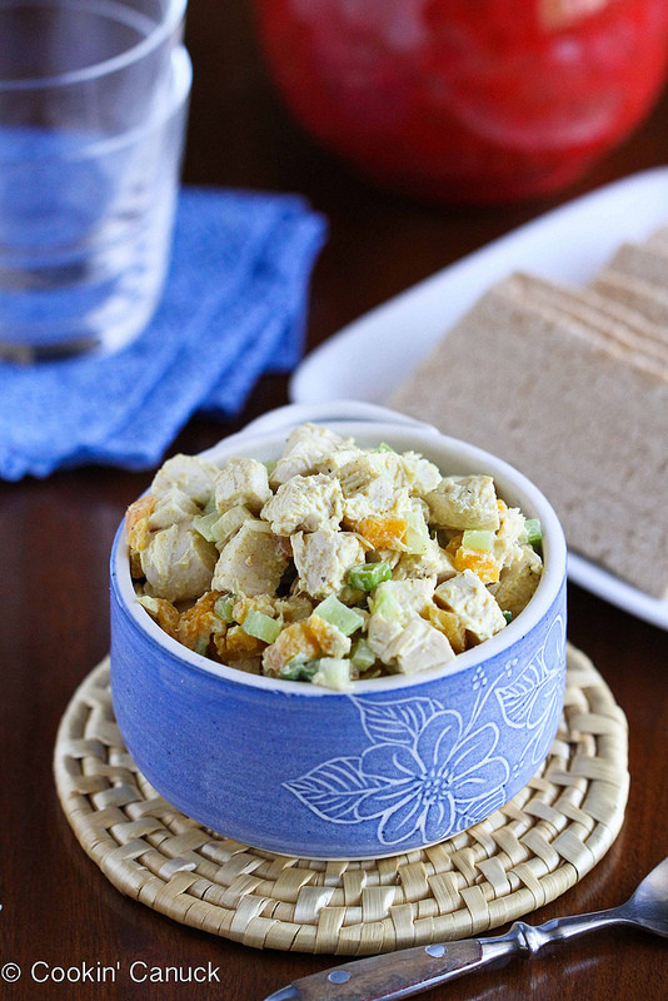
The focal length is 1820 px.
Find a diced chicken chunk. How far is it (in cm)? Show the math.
Position in the image: (409, 645)
Edge pixels: (368, 635), (453, 656)
Size in the image = sqrt((453 - 368)^2 + (656 - 635)^2) = 88 px
Actual size: about 2.4 cm
Distance = focal length * actual size / size in the image = 1820 * 2.4 / 88 = 49.6 cm
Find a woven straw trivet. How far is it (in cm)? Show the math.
Position in the image: (344, 887)
Edge pixels: (84, 847), (614, 837)
Size in the image = sqrt((614 - 84)^2 + (847 - 837)^2) = 530 px
Actual size: about 15.7 cm
Distance = focal length * actual size / size in the image = 1820 * 15.7 / 530 = 53.9 cm
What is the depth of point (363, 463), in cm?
53.1
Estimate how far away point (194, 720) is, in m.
0.503
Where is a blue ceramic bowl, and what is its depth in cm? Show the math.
Position in the image: (359, 733)
Edge pixels: (138, 760), (562, 640)
Size in the image = sqrt((562 - 138)^2 + (760 - 640)^2) = 441 px
Actual size: about 12.2 cm
Distance = focal length * actual size / size in the image = 1820 * 12.2 / 441 = 50.3 cm
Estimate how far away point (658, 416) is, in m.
0.687
